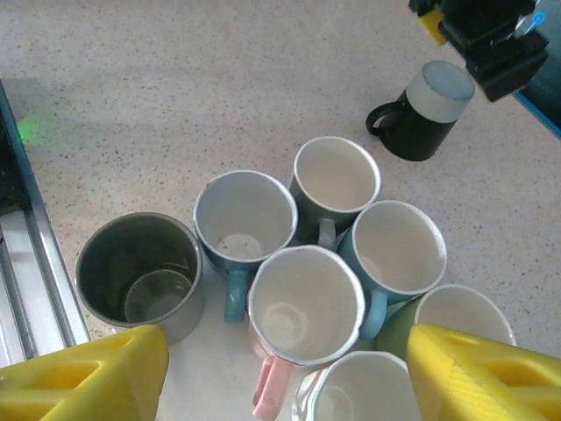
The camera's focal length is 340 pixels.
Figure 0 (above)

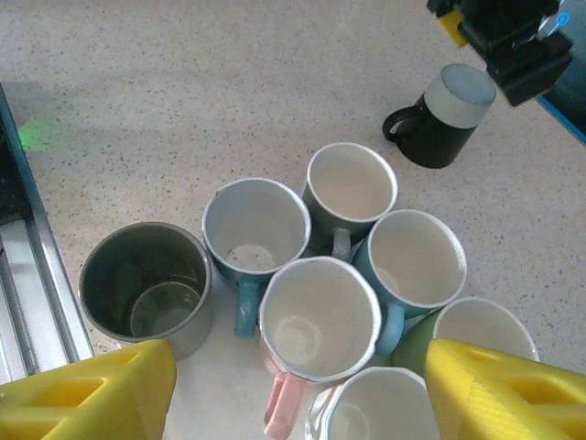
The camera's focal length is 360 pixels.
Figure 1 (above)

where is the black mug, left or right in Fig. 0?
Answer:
right
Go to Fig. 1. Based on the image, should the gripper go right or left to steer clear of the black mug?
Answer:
left
